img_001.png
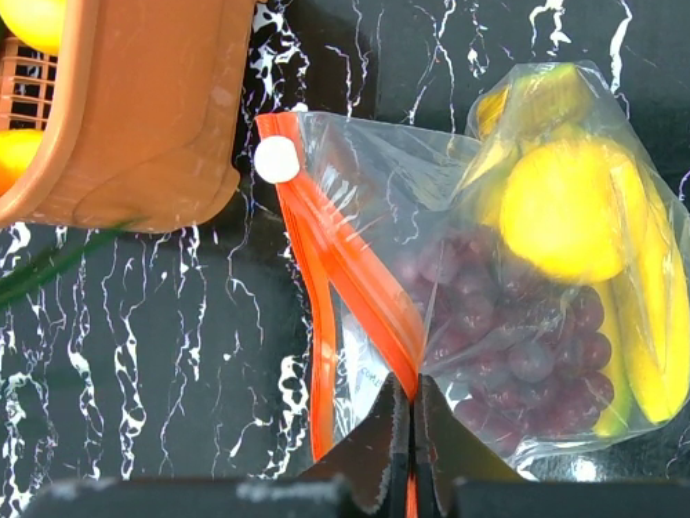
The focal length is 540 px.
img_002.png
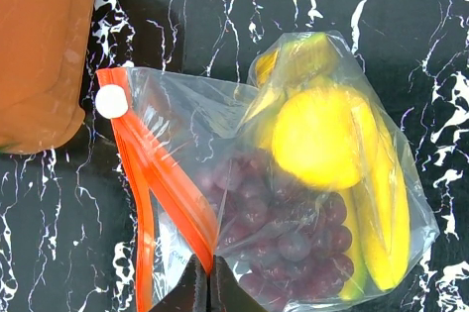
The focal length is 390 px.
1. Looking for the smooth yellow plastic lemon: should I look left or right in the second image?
right
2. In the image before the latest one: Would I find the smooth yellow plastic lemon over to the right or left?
right
